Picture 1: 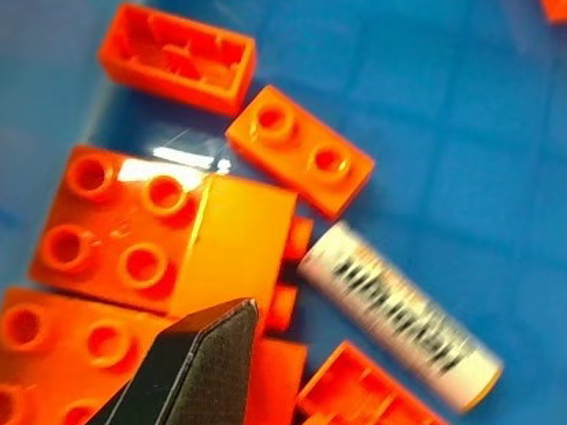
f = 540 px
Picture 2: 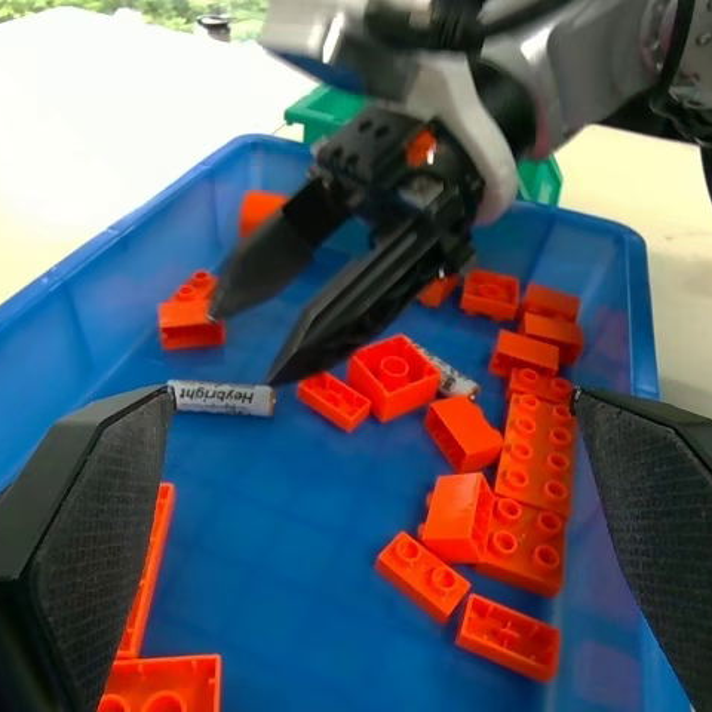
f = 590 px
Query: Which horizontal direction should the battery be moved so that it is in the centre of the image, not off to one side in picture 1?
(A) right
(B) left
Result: B
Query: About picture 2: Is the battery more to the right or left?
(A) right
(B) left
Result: B
